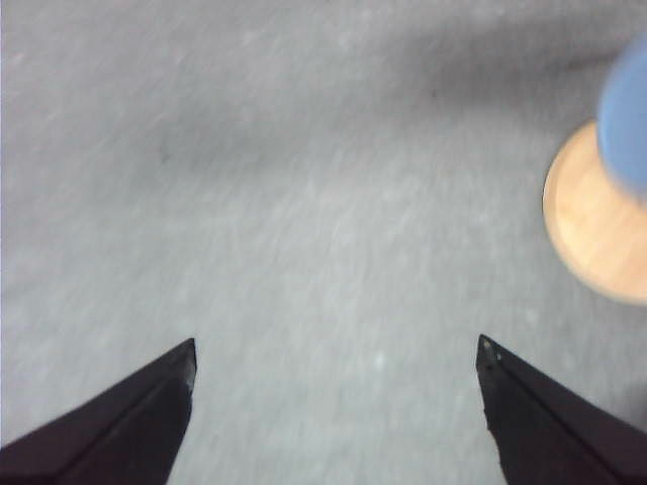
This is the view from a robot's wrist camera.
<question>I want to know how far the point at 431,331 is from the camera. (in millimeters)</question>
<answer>375</answer>
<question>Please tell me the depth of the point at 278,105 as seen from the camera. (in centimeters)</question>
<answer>39.9</answer>
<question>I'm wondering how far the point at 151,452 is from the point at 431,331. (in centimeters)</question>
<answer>30.2</answer>
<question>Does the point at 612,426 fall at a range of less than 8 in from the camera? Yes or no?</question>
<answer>yes</answer>
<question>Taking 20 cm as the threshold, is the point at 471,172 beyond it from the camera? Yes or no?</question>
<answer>yes</answer>
